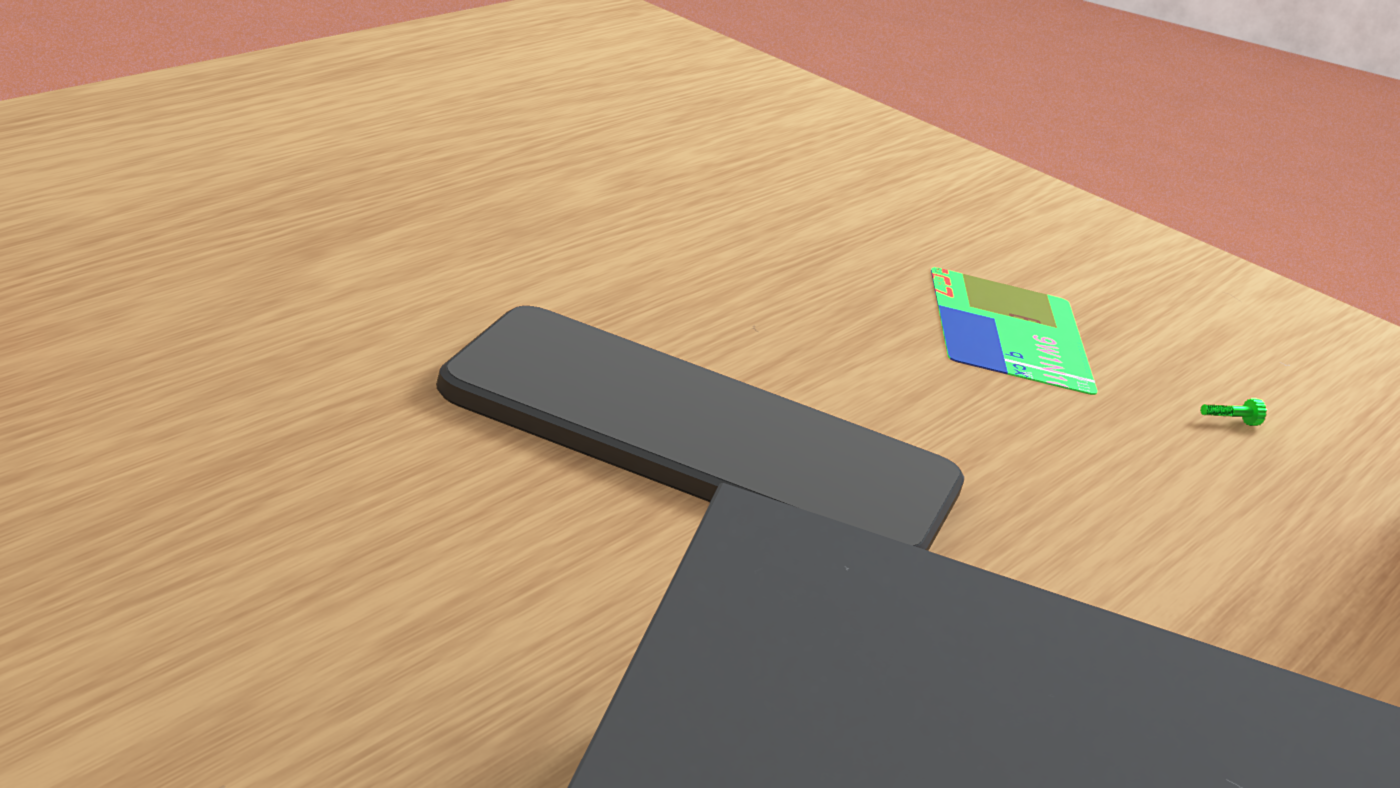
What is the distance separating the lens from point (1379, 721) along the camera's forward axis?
577 millimetres

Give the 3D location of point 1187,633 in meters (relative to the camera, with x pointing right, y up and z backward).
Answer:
(0.141, -0.069, -0.737)

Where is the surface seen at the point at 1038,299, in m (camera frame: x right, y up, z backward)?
(0.126, 0.035, -0.953)

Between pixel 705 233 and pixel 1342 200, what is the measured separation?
278.9cm

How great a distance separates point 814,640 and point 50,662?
0.573 feet

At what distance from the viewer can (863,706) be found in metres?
0.52

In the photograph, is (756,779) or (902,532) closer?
(756,779)

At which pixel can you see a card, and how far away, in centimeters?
(1011, 331), 91.6 centimeters

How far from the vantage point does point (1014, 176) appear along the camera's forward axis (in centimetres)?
108.4

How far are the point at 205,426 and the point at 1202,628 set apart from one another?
0.955 ft

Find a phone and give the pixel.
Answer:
[694,425]

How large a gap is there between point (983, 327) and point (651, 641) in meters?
0.41

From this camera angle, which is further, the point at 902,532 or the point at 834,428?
the point at 834,428

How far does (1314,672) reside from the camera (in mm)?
736

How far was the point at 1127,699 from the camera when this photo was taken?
556 mm

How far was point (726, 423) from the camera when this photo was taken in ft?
2.51

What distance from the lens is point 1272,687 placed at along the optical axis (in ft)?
1.90

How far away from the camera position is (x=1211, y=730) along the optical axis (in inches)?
21.78
